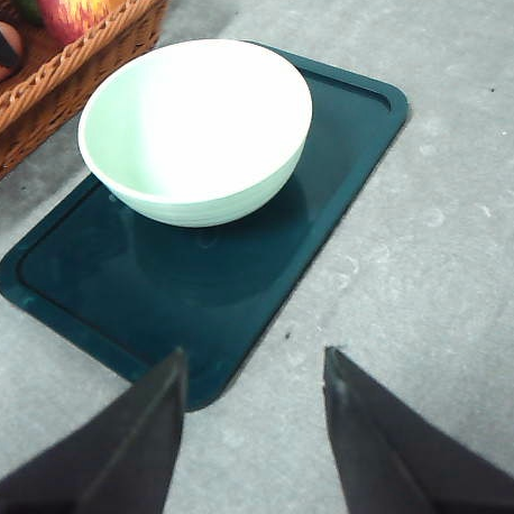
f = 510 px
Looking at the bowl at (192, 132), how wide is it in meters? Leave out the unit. 0.128
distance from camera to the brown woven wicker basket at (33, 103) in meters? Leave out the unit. 0.324
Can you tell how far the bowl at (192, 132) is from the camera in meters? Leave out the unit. 0.346
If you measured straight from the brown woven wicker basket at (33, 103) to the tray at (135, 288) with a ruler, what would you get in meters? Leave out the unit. 0.138
